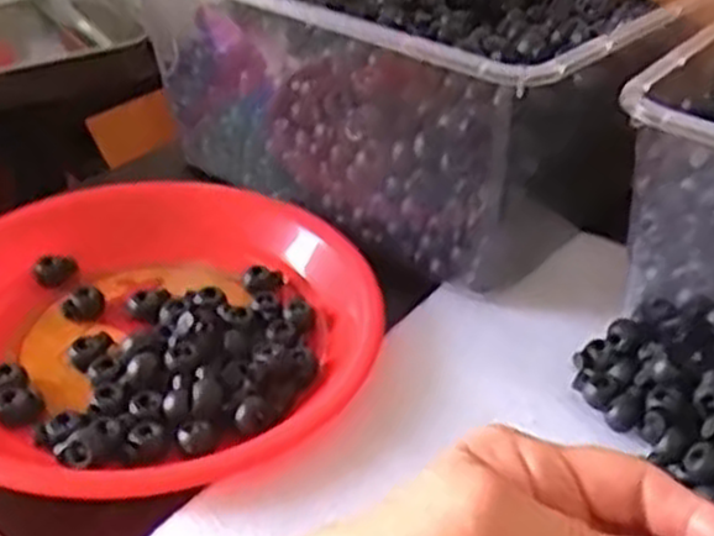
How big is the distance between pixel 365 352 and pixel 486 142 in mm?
119

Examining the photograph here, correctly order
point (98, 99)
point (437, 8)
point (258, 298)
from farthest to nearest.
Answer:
point (98, 99), point (437, 8), point (258, 298)

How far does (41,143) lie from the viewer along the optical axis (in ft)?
2.376

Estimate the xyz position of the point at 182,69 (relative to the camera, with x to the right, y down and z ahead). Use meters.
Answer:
(-0.108, -0.123, 0.585)

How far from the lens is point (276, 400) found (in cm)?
43.3

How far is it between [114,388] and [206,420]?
0.049 metres

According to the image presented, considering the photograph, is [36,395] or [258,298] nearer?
[36,395]

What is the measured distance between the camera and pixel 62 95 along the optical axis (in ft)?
2.258

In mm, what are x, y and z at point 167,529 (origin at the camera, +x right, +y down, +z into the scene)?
(-75, 103, 381)

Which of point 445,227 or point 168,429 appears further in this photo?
point 445,227

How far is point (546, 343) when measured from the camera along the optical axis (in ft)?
1.568

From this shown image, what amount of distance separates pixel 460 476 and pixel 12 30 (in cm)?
72.9

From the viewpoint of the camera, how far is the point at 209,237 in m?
0.546

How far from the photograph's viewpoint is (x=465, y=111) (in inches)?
18.75

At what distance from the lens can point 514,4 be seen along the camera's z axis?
608 millimetres

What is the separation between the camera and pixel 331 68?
1.656 ft

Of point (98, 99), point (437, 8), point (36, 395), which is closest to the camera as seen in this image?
point (36, 395)

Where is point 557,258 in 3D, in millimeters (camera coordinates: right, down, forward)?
(126, -6, 588)

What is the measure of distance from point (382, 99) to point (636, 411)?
0.200 m

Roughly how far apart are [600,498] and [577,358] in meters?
0.170

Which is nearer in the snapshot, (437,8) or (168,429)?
(168,429)

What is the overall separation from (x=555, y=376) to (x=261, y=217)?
0.193 metres

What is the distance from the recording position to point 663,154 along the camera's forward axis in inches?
16.64
